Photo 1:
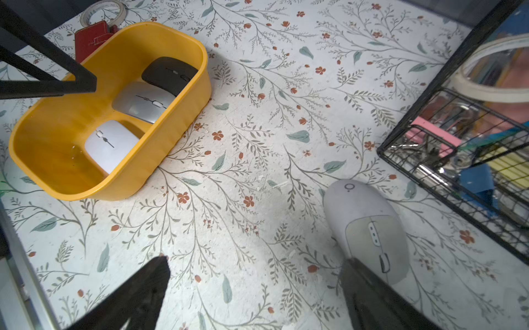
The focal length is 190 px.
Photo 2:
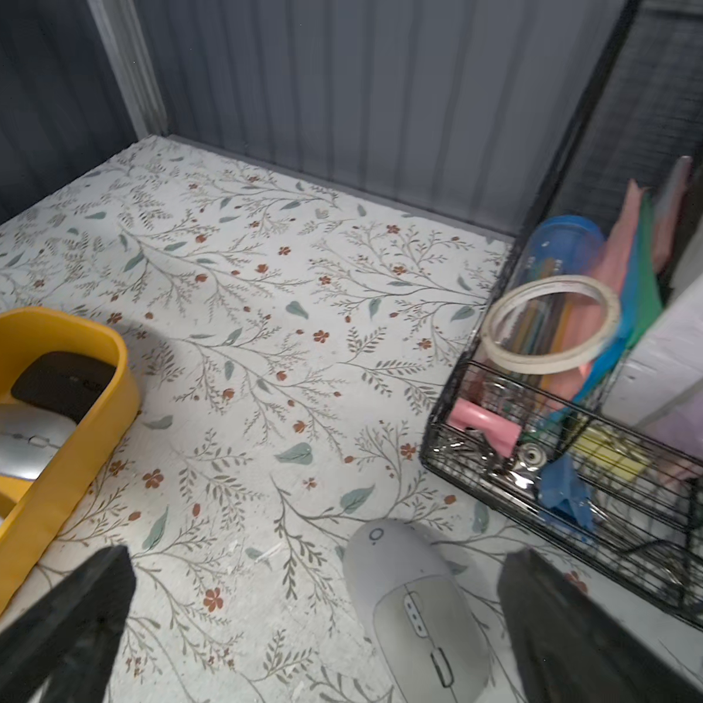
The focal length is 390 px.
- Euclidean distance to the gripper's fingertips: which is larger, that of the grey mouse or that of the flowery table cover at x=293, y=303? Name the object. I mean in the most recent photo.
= flowery table cover
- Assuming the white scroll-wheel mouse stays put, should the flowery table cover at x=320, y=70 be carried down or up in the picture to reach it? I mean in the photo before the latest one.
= down
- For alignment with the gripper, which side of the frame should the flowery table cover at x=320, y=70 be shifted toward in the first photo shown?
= left
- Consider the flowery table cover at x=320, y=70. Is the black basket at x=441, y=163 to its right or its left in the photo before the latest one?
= right
